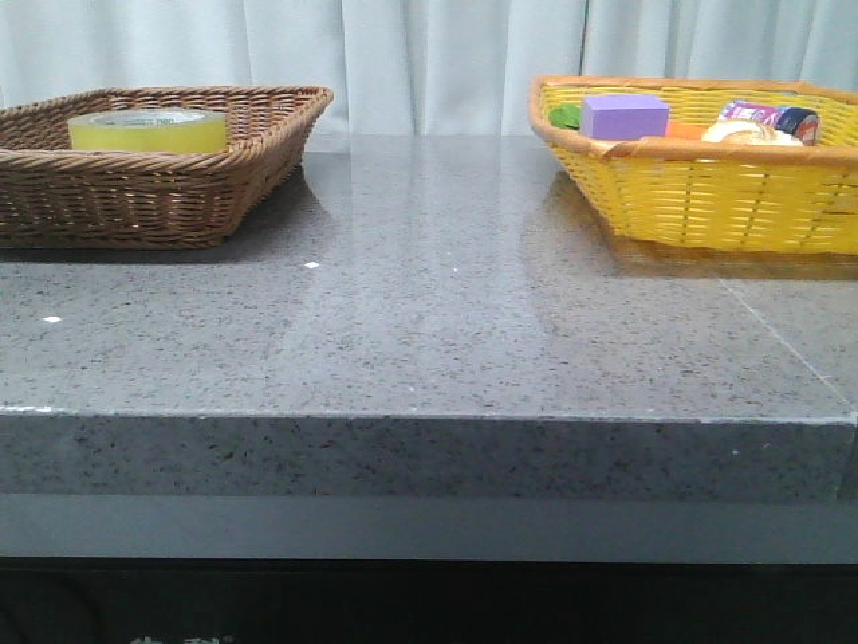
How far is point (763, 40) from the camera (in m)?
0.807
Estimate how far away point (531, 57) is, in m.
0.795
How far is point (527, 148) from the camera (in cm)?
83.5
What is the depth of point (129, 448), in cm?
25.9
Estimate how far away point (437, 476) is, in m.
0.261
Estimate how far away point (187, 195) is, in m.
0.379
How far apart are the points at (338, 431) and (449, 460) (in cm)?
4.5
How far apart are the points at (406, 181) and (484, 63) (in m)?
0.173
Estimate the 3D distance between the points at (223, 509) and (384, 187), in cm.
61.9
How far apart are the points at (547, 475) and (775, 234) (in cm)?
21.0
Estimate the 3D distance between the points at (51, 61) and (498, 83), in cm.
55.2
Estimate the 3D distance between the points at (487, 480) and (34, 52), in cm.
83.9
